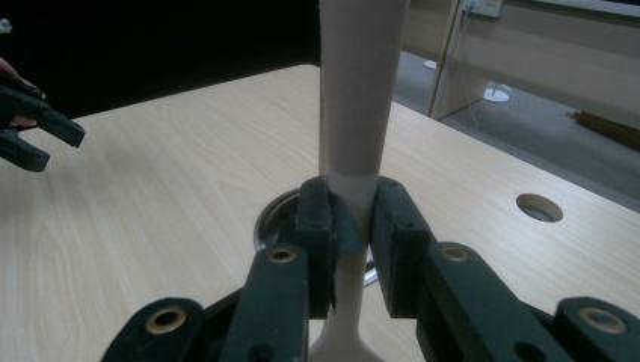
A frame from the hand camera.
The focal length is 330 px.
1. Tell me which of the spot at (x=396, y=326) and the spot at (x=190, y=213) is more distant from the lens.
The spot at (x=190, y=213).
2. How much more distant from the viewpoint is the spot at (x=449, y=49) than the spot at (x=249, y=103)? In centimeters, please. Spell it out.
One hundred centimetres.
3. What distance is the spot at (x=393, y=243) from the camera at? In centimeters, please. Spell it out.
Seven centimetres.
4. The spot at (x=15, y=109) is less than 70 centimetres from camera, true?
Yes.
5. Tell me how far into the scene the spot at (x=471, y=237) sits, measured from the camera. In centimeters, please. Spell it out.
Thirty-four centimetres.
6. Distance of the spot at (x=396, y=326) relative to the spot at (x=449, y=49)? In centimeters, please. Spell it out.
One hundred sixty-one centimetres.
